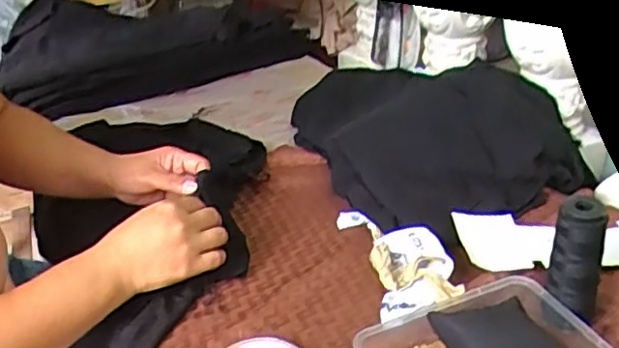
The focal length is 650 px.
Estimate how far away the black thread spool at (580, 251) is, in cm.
53.1
